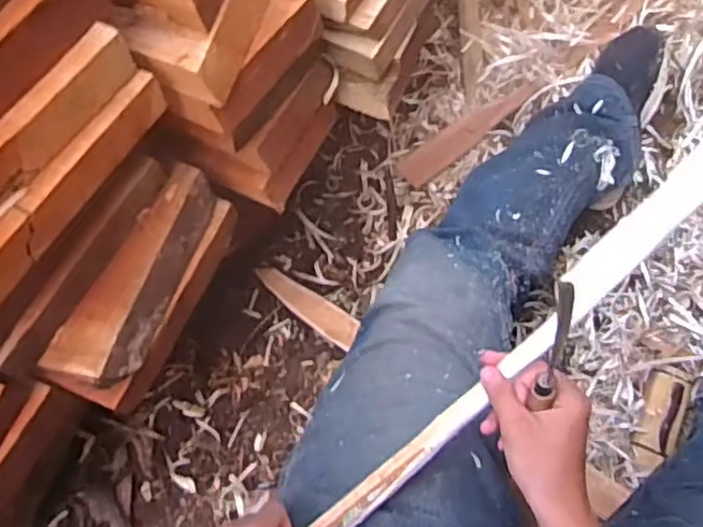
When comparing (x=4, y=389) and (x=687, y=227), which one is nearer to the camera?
(x=4, y=389)

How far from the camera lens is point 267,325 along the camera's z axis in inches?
33.77

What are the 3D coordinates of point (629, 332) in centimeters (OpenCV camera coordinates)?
(36.8, 9.2, 86.5)

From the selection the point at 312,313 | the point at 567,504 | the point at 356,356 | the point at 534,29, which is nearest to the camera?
the point at 567,504

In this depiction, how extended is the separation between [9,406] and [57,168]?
0.207 meters

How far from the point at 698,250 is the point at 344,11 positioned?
1.980 feet

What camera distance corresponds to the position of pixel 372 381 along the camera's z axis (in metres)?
0.610

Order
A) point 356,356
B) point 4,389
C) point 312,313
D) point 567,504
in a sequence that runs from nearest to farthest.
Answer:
point 567,504 < point 4,389 < point 356,356 < point 312,313

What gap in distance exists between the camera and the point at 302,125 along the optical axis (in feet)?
2.184

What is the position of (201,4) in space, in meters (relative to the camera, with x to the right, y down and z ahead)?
(-0.095, -0.169, 0.475)

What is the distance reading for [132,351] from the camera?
57.7cm

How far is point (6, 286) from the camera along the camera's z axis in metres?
0.476

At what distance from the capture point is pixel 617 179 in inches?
32.63

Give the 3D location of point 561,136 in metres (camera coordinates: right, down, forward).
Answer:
(0.252, -0.151, 0.798)

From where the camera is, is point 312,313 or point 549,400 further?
point 312,313

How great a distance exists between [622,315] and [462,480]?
1.360 feet

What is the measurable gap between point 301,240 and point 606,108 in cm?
41.3

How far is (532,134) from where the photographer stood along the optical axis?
31.79 inches

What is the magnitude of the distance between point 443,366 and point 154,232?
26.6cm

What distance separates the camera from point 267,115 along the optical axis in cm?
59.3

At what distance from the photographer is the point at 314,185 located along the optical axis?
931 millimetres

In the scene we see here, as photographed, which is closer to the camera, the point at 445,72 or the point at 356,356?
the point at 356,356

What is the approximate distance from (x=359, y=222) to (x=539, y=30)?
39.0 centimetres
